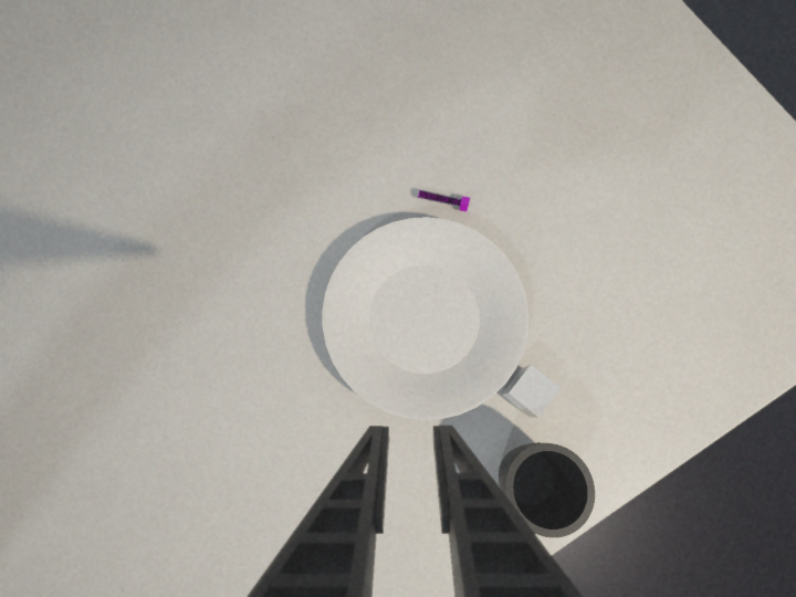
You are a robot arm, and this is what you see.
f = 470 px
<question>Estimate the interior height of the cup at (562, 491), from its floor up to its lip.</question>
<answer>2.1 in.</answer>
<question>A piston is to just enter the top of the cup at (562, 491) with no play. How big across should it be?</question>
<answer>1.9 in.</answer>
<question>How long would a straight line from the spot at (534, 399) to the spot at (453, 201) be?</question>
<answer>6.9 in.</answer>
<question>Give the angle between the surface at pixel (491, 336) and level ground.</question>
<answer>28°.</answer>
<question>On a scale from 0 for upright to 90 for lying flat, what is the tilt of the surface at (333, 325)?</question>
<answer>58°.</answer>
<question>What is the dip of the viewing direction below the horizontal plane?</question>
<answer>77°.</answer>
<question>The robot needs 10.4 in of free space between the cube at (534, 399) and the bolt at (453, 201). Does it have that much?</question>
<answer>No.</answer>
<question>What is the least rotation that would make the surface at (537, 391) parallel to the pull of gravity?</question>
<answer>90°.</answer>
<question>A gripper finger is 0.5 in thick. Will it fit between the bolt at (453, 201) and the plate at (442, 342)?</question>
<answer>Yes.</answer>
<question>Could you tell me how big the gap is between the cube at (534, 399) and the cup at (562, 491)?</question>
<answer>0.7 in.</answer>
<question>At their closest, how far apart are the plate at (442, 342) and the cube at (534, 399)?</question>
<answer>0.2 in.</answer>
